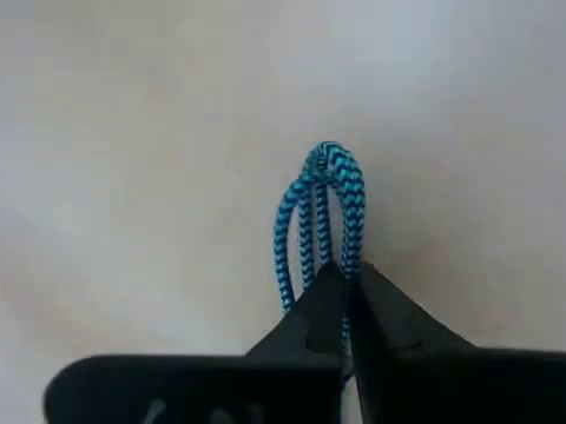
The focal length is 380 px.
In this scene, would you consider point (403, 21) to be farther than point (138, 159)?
No

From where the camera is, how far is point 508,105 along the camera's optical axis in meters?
0.097

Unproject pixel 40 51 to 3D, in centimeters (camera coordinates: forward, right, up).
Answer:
(13.1, -8.1, 5.4)

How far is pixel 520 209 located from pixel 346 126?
0.053m

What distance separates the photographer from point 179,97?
0.120 m

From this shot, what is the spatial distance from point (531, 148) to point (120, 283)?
0.440ft

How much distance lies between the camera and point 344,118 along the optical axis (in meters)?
0.108

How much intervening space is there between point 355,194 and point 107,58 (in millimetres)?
91

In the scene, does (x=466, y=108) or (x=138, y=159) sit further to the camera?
(x=138, y=159)

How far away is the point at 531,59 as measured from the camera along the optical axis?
9.4 centimetres

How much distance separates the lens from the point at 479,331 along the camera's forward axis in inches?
4.18

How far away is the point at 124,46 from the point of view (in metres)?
0.123

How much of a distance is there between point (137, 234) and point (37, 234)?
0.135 ft

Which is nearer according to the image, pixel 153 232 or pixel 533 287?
pixel 533 287

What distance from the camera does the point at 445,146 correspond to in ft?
0.336

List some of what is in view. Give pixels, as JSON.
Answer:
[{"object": "teal USB-C cable", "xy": [326, 201]}]

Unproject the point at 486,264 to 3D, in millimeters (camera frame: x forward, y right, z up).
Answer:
(103, 57, -15)

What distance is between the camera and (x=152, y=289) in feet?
0.434
